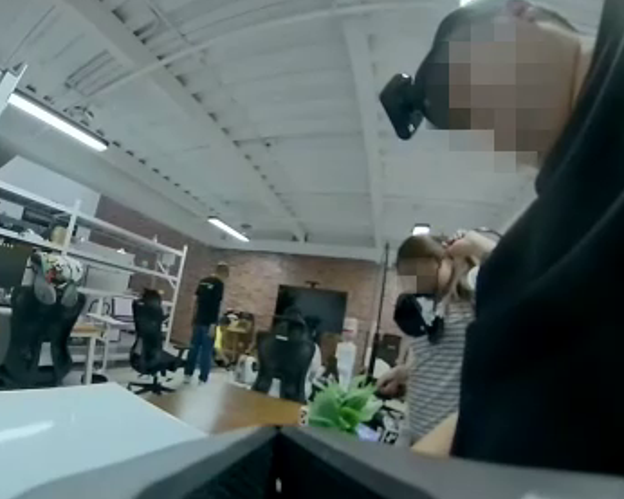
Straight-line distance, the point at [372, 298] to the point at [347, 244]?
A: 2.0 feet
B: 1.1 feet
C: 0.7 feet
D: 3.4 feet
D
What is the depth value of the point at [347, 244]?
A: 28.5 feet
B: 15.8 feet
B
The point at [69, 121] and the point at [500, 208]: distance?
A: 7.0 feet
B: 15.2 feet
B
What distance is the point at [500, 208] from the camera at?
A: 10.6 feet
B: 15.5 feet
A
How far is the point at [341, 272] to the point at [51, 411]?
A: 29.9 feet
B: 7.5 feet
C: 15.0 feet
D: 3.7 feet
C
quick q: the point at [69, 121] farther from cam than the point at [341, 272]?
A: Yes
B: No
B
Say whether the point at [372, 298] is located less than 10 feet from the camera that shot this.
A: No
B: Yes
A
